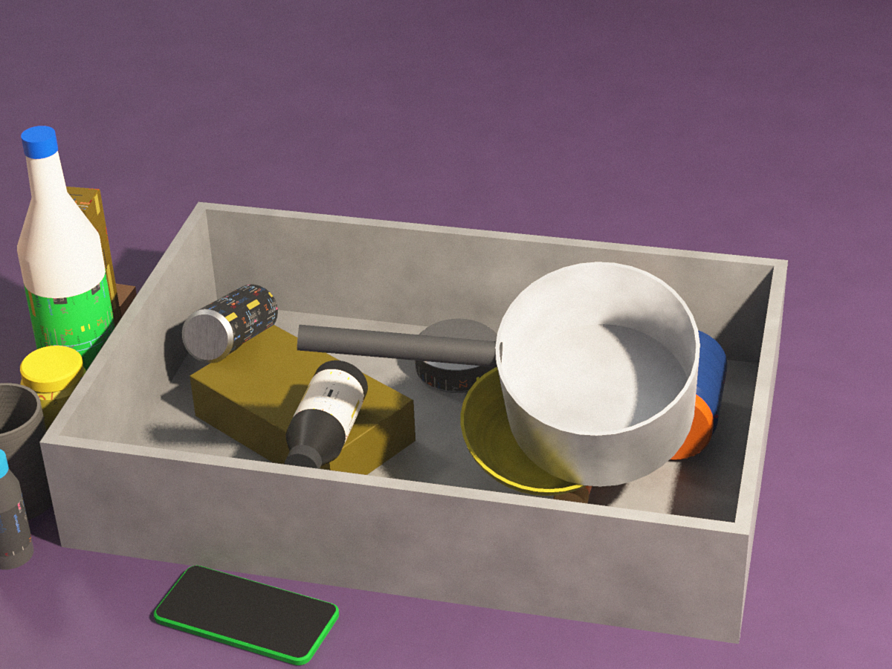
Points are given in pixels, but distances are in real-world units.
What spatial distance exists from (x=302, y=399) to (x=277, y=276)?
28.4 centimetres

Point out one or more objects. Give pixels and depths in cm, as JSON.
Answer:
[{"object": "bottle", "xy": [61, 258], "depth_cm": 161.7}]

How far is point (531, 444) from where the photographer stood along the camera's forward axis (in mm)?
1508

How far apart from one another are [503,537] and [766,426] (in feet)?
0.95

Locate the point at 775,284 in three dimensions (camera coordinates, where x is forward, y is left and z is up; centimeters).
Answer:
(167.5, -31.1, 4.7)

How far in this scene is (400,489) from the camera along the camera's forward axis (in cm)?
144.9

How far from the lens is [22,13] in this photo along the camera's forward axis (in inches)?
98.23

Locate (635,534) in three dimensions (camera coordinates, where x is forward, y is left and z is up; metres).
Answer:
(1.419, -0.151, -0.160)

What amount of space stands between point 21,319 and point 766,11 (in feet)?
3.70

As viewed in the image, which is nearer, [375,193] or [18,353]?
[18,353]

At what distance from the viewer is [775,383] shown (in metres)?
1.75

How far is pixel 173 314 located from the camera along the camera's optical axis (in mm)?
1760

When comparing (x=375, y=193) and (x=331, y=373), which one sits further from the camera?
(x=375, y=193)

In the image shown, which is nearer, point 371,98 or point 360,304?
point 360,304

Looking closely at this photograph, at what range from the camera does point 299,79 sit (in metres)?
2.31

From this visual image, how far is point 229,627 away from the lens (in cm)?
148.4

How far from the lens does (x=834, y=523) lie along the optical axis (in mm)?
1578

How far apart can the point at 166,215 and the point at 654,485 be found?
2.346ft
